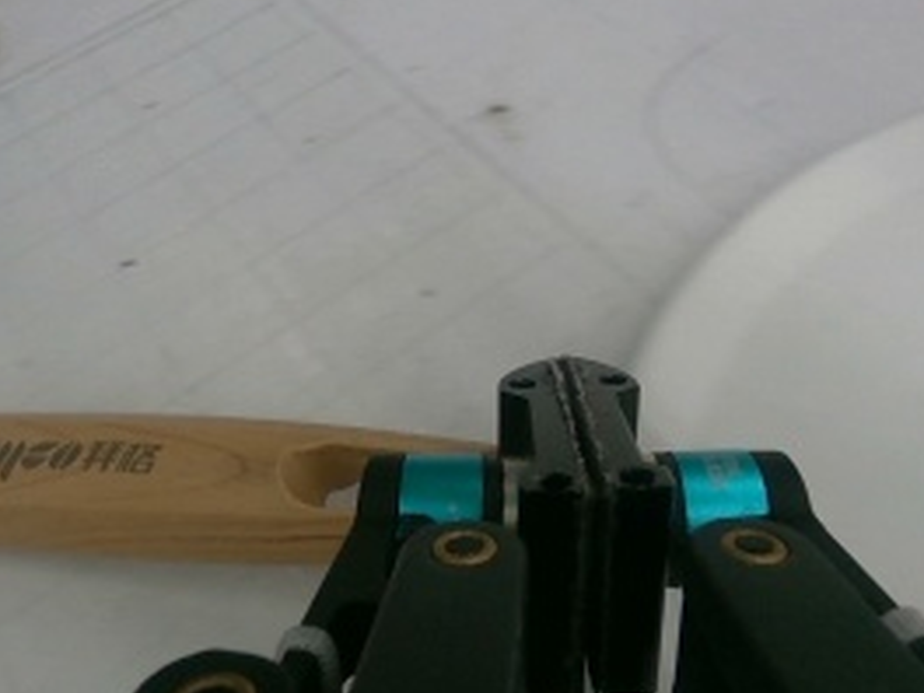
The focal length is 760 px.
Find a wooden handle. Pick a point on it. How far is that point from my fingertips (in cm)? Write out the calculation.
Where the fingertips would meet: pixel (542, 442), depth ~ 11.2 cm
Wooden handle: pixel (180, 488), depth ~ 11.0 cm
Ahead = object depth - fingertip depth = 11.0 - 11.2 = -0.2 cm
Right of the fingertips ~ -5.3 cm
Down from the fingertips ~ 0.7 cm
Total distance = sqrt(ahead**2 + right**2 + down**2) = sqrt((-0.2)**2 + (-5.3)**2 + 0.7**2) = 5.3 cm
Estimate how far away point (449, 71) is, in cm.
18.3
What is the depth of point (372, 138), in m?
0.174
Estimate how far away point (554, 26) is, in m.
0.187
